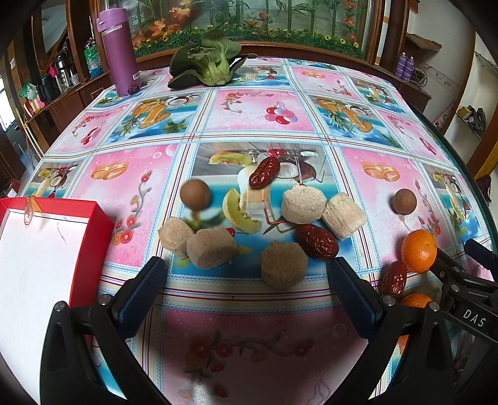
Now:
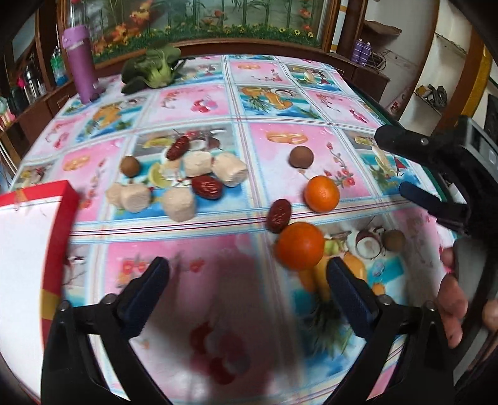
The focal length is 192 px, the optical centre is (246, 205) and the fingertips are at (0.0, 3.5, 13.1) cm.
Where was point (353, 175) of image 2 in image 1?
[438, 222]
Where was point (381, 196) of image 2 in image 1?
[457, 245]
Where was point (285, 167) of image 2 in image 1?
[387, 212]
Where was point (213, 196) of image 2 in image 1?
[329, 256]
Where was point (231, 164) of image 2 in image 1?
[352, 213]
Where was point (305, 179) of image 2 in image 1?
[406, 230]
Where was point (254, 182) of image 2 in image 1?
[362, 232]
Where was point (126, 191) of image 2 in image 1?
[198, 240]
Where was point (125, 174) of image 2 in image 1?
[188, 205]
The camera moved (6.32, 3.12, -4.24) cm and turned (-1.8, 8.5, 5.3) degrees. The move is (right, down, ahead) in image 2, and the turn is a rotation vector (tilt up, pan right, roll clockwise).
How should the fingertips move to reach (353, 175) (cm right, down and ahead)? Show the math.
Same point in image 1: (438, 222)
Lens distortion: too large to triangulate
Estimated depth ≈ 20.0 cm
Right of the camera ≈ 12.6 cm
Down from the camera ≈ -3.5 cm
Offset = (right, down, depth) − fingertips = (12.6, -3.5, 20.0) − (0.0, 3.5, 13.1) = (12.6, -7.0, 6.9) cm
Between the fingers? no
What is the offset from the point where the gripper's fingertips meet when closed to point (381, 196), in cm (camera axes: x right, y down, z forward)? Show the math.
Same point in image 1: (457, 245)
Lens distortion: too large to triangulate
Estimated depth ≈ 18.7 cm
Right of the camera ≈ 16.0 cm
Down from the camera ≈ -1.1 cm
Offset = (right, down, depth) − fingertips = (16.0, -1.1, 18.7) − (0.0, 3.5, 13.1) = (16.0, -4.6, 5.6) cm
Between the fingers? no
